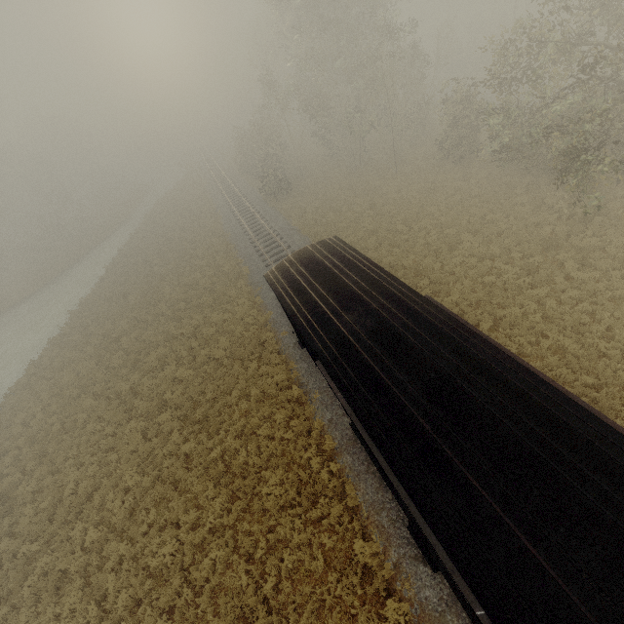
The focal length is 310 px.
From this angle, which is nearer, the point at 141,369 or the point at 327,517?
the point at 327,517

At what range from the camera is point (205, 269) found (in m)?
27.5

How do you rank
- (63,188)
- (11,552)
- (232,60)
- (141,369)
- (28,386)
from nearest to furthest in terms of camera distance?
1. (11,552)
2. (141,369)
3. (28,386)
4. (63,188)
5. (232,60)

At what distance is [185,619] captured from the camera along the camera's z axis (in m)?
9.89

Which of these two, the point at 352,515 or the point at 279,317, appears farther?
the point at 279,317

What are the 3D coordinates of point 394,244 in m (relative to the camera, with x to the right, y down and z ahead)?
(5.33, -4.38, 20.17)

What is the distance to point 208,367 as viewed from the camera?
1778cm

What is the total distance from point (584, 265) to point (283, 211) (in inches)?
945

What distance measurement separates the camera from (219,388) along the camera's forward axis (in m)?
15.9

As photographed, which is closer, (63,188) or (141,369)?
(141,369)

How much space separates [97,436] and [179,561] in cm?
879

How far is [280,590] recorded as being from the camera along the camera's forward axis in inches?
379

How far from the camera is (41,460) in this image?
17.0m

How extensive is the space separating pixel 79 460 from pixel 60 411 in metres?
5.54

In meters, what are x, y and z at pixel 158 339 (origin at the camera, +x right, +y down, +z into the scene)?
(-10.47, 1.89, 21.27)

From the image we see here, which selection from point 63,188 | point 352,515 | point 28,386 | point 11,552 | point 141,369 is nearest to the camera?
point 352,515

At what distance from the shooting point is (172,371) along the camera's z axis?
1850 centimetres
